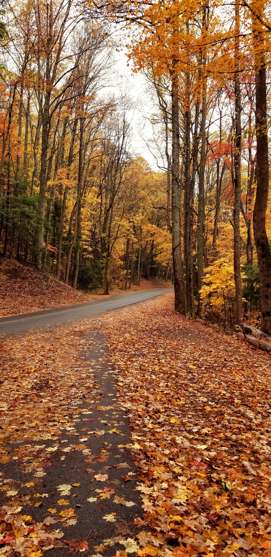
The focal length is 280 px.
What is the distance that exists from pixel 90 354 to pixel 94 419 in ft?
10.7

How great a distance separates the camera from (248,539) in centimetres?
228

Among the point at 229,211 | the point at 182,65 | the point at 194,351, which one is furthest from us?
the point at 229,211

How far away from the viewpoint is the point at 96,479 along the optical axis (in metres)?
2.92

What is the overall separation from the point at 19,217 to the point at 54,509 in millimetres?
16611

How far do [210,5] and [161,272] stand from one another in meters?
50.8

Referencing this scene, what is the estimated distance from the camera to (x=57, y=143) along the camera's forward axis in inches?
994

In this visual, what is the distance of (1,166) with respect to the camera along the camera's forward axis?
17312 mm

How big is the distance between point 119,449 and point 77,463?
55 cm

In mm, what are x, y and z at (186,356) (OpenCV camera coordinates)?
(1390, 2128, 7781)

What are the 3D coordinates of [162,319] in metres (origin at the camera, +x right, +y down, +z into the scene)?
(1.19, 1.83, 12.70)

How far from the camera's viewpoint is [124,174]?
33531 mm

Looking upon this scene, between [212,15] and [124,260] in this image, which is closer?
[212,15]

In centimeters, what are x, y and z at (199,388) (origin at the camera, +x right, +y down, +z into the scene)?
(127, 219, 567)

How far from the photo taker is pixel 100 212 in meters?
28.3

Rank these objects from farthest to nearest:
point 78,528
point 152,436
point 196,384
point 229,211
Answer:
point 229,211 → point 196,384 → point 152,436 → point 78,528

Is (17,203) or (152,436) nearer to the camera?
(152,436)

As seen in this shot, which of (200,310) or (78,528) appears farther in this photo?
(200,310)

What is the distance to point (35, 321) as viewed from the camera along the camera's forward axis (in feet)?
37.3

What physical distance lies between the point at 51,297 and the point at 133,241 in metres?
21.5

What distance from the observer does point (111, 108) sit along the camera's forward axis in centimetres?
2266

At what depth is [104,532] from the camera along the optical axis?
2.31 m

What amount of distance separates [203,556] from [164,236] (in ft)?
111
